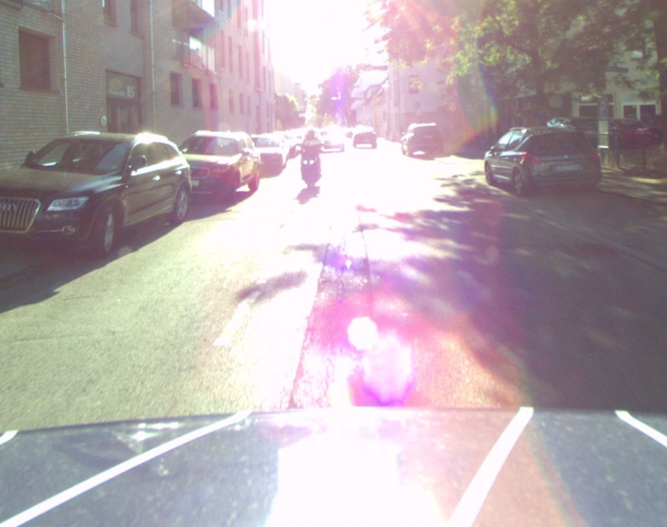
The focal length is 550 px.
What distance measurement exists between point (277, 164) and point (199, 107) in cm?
524

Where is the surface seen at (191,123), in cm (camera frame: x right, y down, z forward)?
(-578, -570, 2176)

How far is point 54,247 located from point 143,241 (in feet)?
8.15

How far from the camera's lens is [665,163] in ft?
48.2

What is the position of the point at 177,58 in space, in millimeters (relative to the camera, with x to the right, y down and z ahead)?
(-6040, -7809, 19995)

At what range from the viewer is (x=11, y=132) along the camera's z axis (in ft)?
35.2

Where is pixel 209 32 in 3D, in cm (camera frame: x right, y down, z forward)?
(-604, -1109, 2494)

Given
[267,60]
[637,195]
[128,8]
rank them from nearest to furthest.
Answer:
[637,195] < [128,8] < [267,60]

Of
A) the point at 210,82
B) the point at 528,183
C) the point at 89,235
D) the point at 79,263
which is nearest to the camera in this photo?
the point at 89,235

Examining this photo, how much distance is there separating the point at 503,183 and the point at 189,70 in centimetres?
1365

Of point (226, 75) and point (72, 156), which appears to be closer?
point (72, 156)

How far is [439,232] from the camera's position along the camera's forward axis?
27.3ft

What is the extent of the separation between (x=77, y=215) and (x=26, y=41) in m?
6.80

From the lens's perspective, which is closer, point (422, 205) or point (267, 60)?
point (422, 205)

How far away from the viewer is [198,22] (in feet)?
81.1

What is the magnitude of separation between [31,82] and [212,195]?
4560mm

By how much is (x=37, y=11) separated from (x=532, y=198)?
11403 mm

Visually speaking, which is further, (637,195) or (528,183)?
(528,183)

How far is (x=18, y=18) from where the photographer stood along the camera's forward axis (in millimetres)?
10484

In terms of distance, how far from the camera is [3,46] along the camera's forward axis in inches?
401

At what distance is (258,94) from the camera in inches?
1519

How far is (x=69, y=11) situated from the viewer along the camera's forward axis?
481 inches

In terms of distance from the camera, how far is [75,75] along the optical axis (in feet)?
42.1
